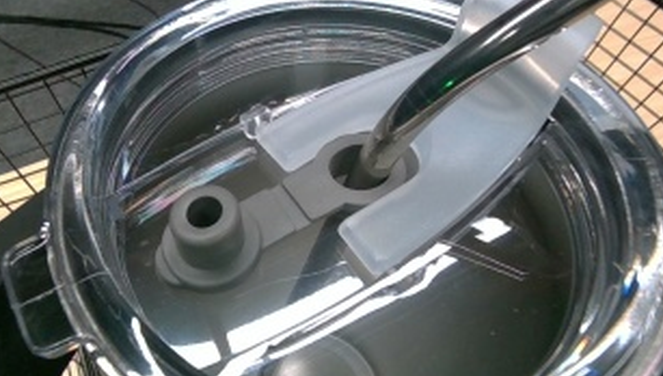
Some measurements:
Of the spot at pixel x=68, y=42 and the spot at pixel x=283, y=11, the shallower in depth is the spot at pixel x=283, y=11.
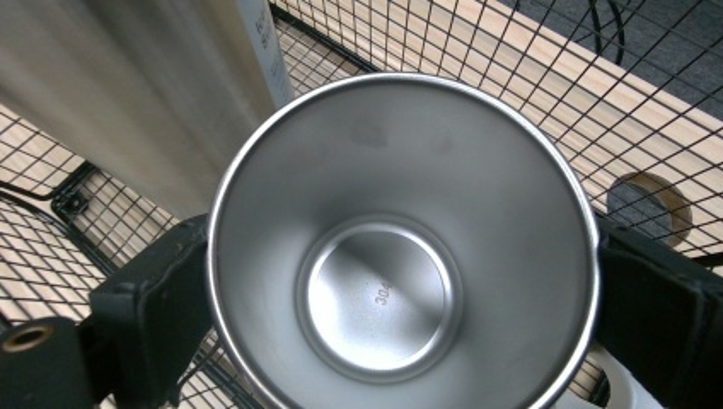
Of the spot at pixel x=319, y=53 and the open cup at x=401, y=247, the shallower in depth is the open cup at x=401, y=247.
